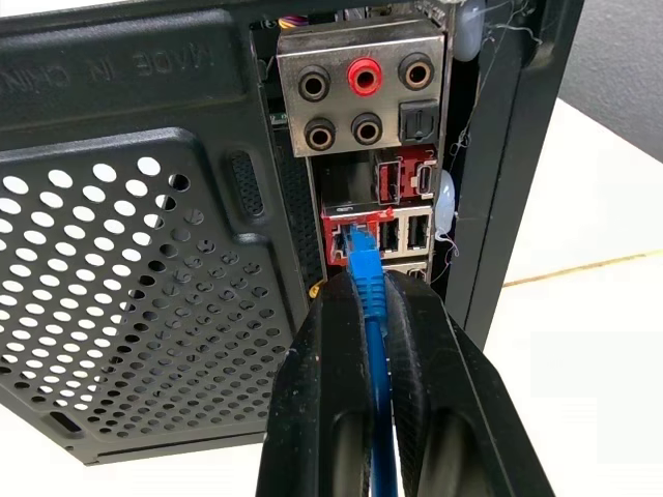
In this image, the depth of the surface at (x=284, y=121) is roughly 10.0 cm.
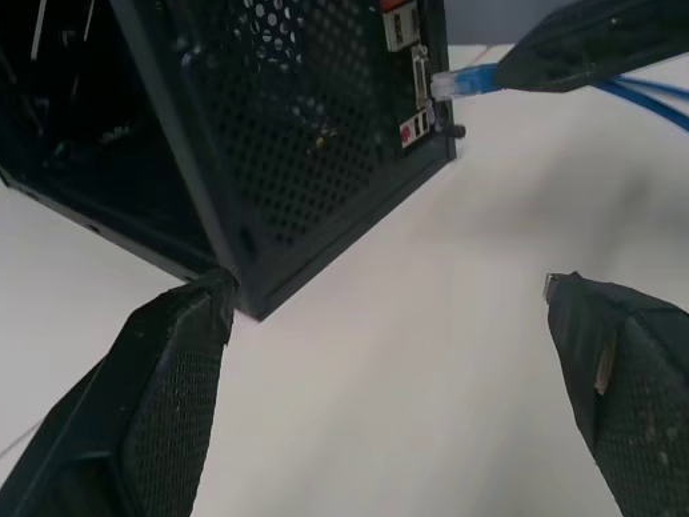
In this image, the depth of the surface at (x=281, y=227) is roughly 25.7 cm.
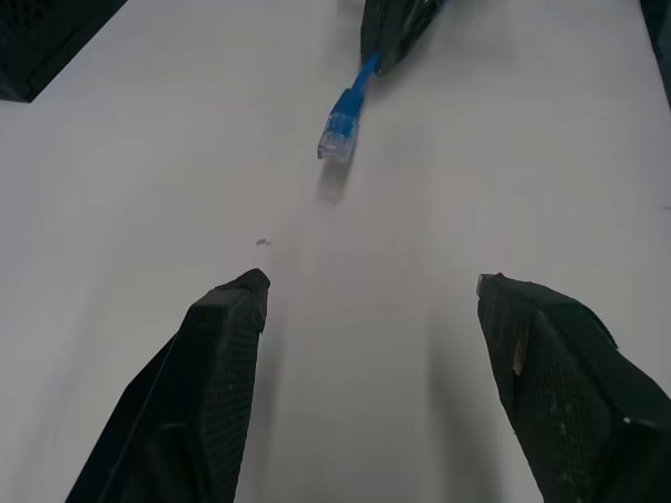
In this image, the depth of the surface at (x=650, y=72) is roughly 20.9 cm.
